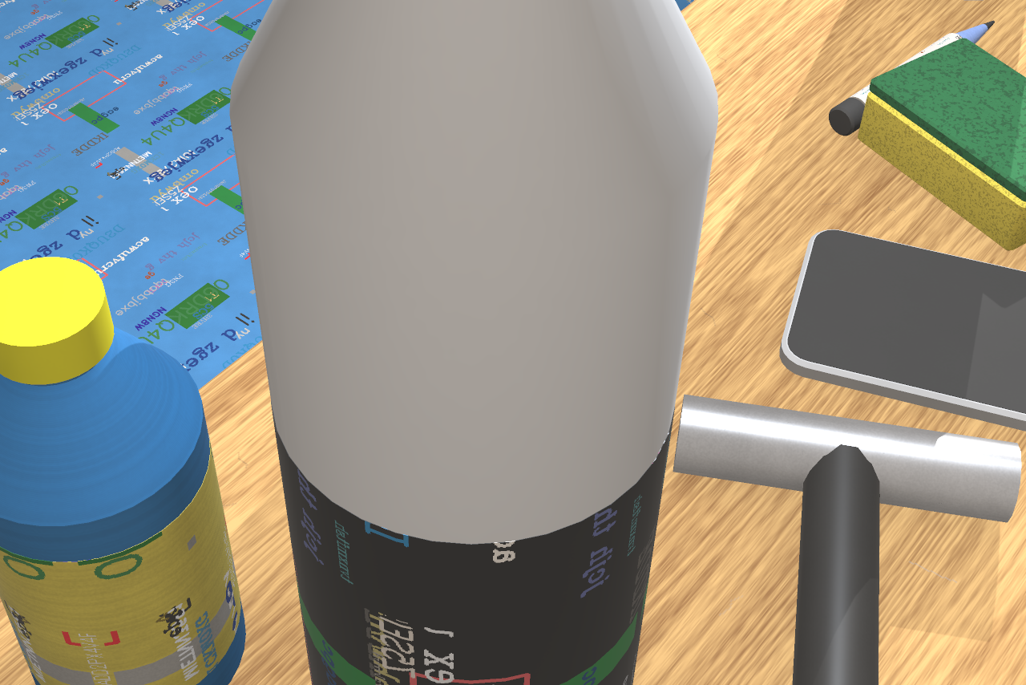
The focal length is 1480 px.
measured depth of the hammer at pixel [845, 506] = 0.465m
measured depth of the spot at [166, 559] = 0.384m
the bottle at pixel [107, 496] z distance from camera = 0.360m
